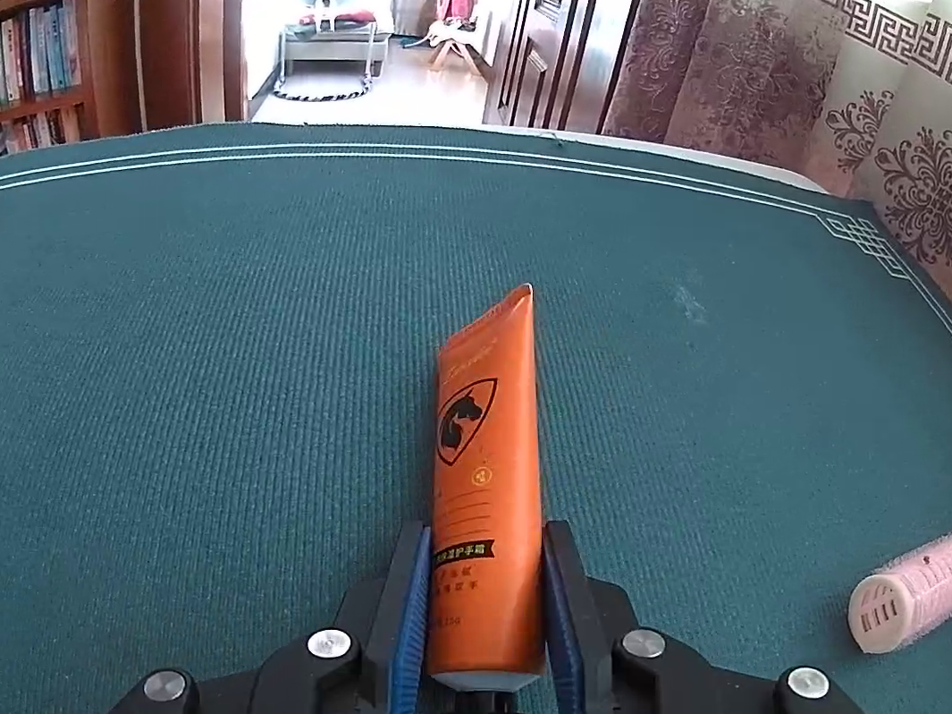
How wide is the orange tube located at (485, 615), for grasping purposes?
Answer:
approx. 1.0 in
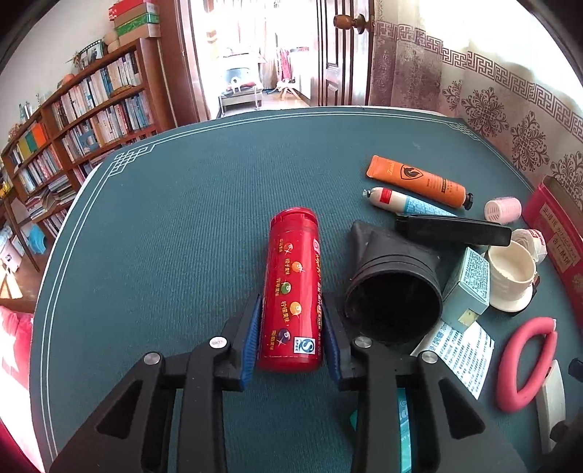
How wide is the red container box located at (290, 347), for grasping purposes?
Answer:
approx. 1.1 in
